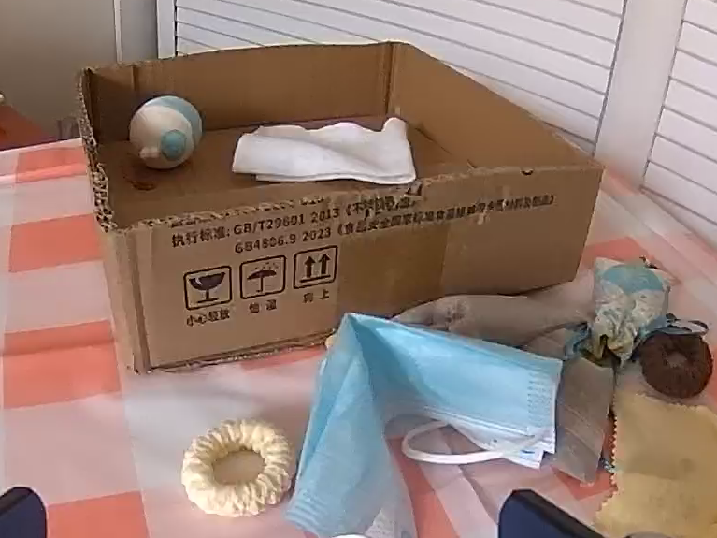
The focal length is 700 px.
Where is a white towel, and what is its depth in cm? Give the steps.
Position in the image: (282, 151)
Edges: (232, 161), (410, 150)
Size in pixels = sqrt((410 - 232)**2 + (161 - 150)**2) = 178 px
Real size ~ 11.2 cm
Depth = focal length * real size / size in pixels = 700 * 11.2 / 178 = 44.0 cm
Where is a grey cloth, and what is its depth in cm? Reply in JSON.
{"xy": [537, 324], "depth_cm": 30.0}
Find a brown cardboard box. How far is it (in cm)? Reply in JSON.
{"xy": [221, 265], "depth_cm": 28.2}
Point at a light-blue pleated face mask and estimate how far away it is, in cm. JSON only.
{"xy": [381, 370], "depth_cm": 26.3}
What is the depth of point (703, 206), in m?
0.479
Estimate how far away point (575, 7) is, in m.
0.528
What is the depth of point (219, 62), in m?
0.470
